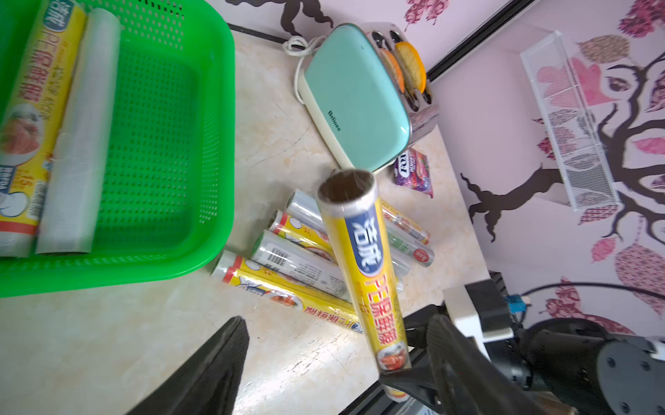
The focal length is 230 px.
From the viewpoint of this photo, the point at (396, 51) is 42.5 cm away.
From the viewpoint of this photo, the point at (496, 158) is 79.5 cm away.
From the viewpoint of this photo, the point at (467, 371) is 6.6 cm away.
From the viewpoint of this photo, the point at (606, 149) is 60.0 cm away.
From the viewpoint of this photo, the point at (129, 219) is 30.1 cm away.
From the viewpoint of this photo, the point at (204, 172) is 34.2 cm away.
